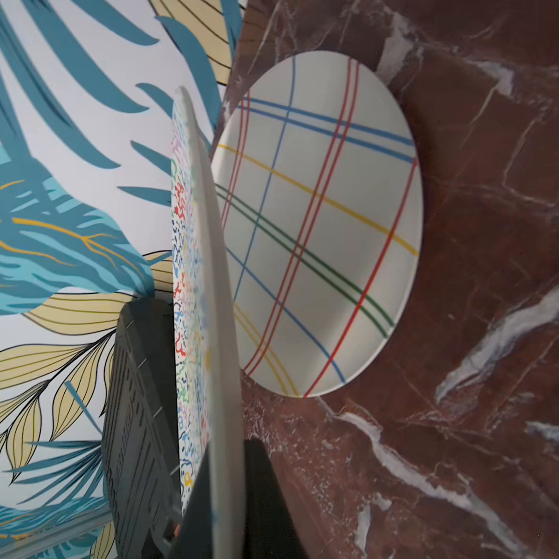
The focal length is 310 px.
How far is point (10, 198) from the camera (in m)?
0.354
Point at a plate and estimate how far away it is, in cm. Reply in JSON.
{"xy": [316, 173], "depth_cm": 23.5}
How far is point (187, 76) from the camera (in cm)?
36.1
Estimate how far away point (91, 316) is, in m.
0.486
